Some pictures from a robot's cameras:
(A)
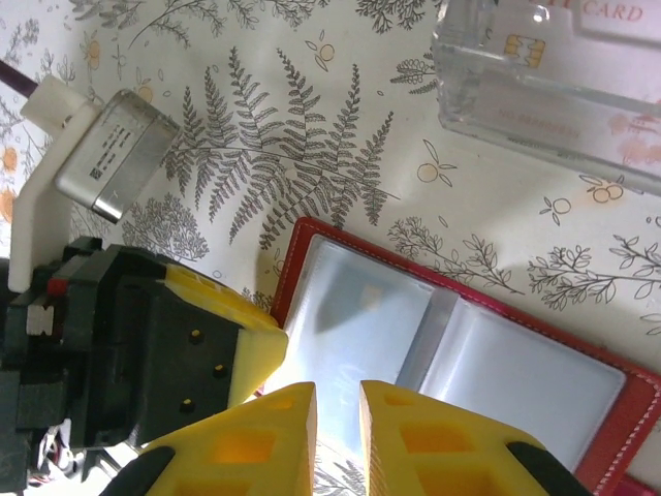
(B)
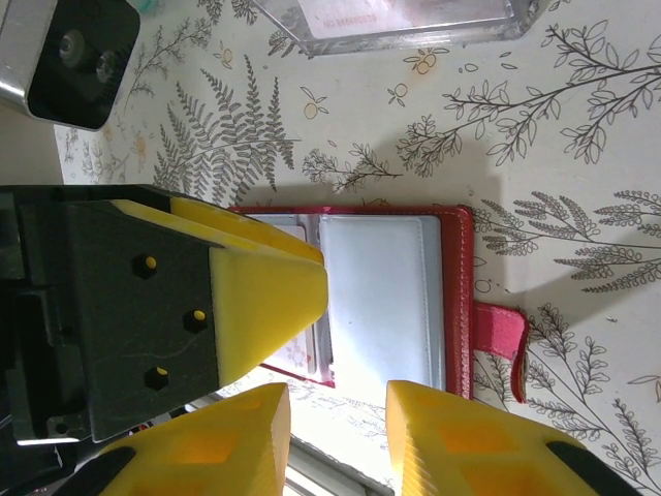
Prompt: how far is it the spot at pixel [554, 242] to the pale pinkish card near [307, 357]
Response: about 14.3 cm

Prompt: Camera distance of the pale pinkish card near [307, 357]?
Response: about 23.1 cm

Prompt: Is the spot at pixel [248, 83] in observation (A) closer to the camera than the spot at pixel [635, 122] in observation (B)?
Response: no

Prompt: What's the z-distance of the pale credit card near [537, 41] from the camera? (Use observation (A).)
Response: about 12.3 cm

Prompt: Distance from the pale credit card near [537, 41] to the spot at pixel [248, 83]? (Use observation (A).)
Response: about 13.8 cm

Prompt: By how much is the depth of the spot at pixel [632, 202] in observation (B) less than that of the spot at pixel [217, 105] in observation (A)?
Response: 8.7 cm

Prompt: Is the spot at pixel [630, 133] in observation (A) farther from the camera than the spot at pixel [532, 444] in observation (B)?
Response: yes

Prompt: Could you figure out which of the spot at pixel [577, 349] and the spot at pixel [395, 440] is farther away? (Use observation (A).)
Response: the spot at pixel [577, 349]

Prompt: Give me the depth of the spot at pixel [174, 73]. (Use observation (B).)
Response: about 27.3 cm

